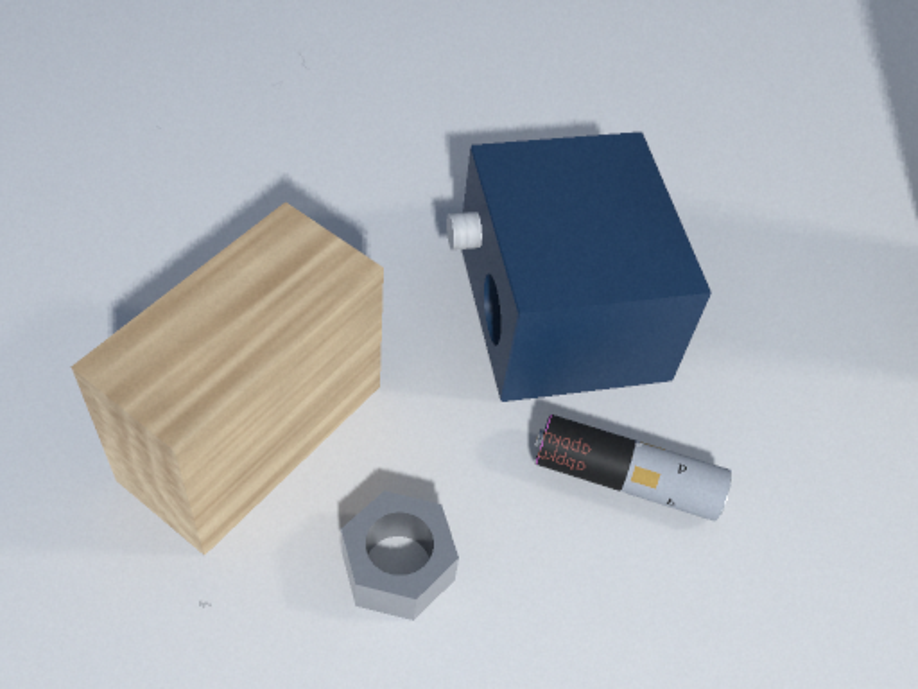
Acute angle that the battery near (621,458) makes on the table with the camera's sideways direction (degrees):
18
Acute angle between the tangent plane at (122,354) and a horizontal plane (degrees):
0
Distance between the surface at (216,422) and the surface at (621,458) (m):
0.106
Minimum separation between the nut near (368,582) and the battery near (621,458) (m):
0.031
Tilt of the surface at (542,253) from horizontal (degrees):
0
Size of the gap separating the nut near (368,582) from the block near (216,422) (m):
0.026
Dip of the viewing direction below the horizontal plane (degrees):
54
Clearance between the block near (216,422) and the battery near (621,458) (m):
0.047
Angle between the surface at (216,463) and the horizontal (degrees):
90
